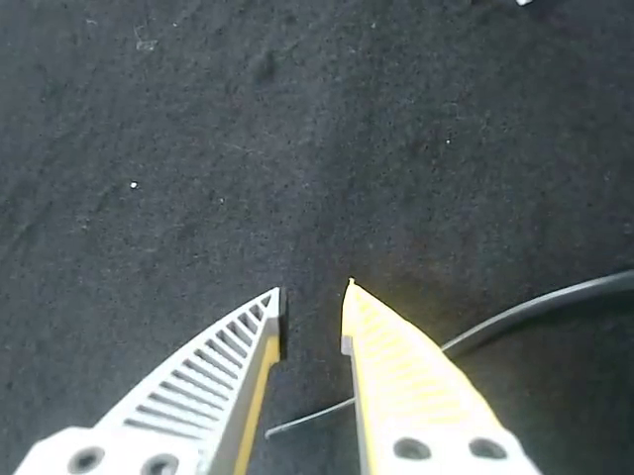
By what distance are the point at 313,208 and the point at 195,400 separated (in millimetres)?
77

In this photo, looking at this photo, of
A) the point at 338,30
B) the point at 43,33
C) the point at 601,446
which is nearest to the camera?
the point at 601,446

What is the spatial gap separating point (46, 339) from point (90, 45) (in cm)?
11.4

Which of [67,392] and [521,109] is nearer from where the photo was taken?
[521,109]

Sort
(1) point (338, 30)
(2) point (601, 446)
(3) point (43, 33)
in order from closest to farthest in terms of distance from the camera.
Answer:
(2) point (601, 446), (1) point (338, 30), (3) point (43, 33)

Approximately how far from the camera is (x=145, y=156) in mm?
165

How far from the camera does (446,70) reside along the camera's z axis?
143 mm

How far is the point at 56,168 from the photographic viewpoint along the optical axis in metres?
0.174

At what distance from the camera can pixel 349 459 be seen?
0.133 meters

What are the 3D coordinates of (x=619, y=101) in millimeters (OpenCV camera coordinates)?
(90, -38, 130)

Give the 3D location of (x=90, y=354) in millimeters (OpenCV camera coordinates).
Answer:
(-76, 43, 159)

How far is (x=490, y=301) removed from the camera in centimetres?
13.0

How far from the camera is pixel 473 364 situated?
5.08 inches

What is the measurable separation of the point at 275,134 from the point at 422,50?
5.5cm

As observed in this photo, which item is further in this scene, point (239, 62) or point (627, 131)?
point (239, 62)

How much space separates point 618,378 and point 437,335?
0.047 meters

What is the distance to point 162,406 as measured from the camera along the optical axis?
8.3 cm

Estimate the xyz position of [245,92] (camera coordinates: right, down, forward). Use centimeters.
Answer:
(-2.2, -4.9, 15.9)

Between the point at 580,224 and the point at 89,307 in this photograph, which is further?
the point at 89,307

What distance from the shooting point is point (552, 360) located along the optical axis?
124 millimetres

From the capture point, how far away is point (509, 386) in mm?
126

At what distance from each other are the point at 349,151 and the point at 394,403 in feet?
0.267
